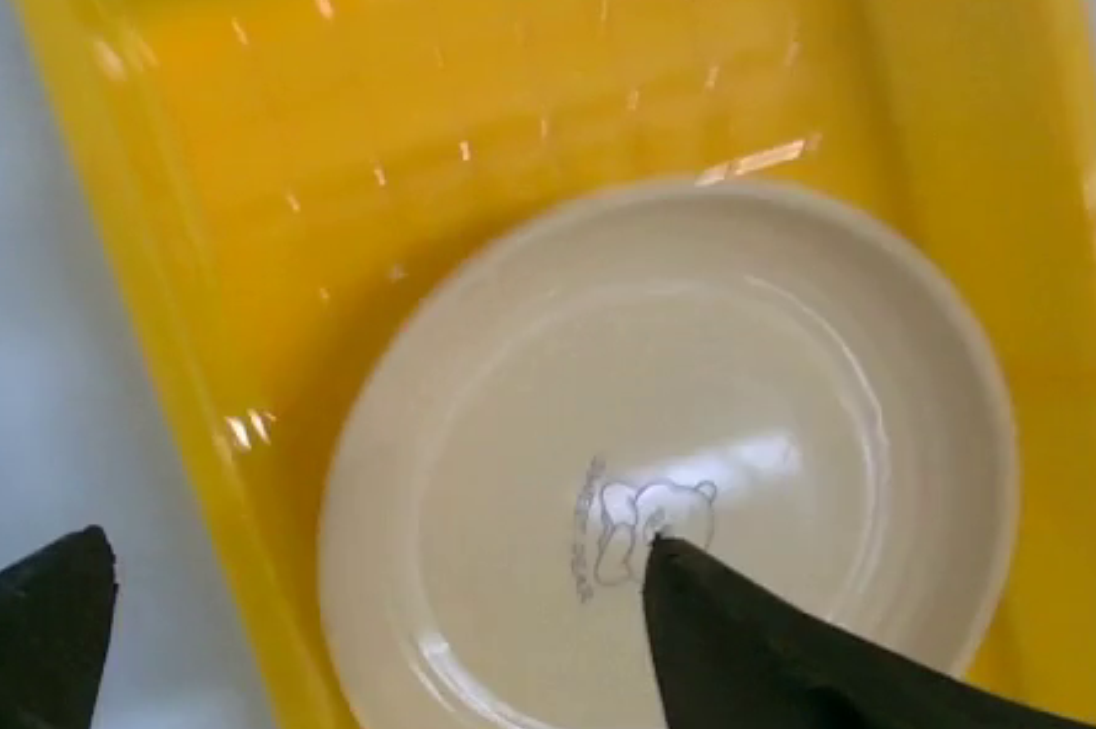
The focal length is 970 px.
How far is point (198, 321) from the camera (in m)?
0.244
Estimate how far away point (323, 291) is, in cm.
27.1
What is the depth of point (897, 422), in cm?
28.2
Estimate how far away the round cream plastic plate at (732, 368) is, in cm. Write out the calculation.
Actual size ~ 20.0 cm
Edges: (356, 710), (958, 299)
Size in the image = sqrt((958 - 356)**2 + (710 - 299)**2) = 729 px
Distance = focal length * actual size / size in the image = 970 * 20.0 / 729 = 26.6 cm
